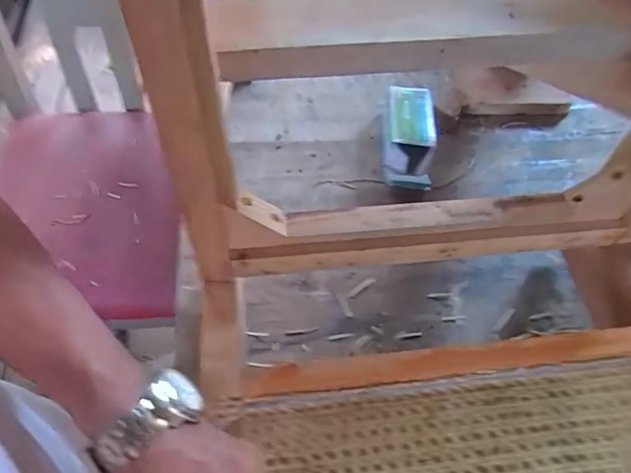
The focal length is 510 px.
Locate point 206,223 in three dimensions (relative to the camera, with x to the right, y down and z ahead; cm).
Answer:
(-9.8, -1.2, 45.7)

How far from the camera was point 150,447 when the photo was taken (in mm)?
319

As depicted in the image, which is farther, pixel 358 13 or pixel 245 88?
pixel 245 88

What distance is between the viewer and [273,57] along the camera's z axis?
43.1cm

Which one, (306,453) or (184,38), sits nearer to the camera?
(184,38)

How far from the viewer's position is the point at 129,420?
0.32 metres

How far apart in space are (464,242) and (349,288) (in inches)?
7.99

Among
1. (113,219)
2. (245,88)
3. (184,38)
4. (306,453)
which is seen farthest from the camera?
(113,219)

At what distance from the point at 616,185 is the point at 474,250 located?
15.8cm

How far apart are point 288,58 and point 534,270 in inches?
18.56

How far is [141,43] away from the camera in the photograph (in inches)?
12.37

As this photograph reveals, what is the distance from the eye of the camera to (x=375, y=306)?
66.7 cm

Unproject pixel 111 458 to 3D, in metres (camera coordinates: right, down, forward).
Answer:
(-0.126, 0.137, 0.314)

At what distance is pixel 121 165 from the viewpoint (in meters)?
1.03

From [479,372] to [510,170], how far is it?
441 millimetres

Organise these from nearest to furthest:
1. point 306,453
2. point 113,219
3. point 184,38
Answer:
point 184,38, point 306,453, point 113,219

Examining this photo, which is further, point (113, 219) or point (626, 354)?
point (113, 219)

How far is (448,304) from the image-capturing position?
0.67 metres

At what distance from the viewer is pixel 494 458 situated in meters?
0.46

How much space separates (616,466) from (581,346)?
0.11 meters

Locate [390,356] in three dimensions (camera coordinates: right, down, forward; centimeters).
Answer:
(7.2, 11.5, 48.5)

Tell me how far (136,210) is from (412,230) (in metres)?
0.63

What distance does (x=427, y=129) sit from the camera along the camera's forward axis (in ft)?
2.48
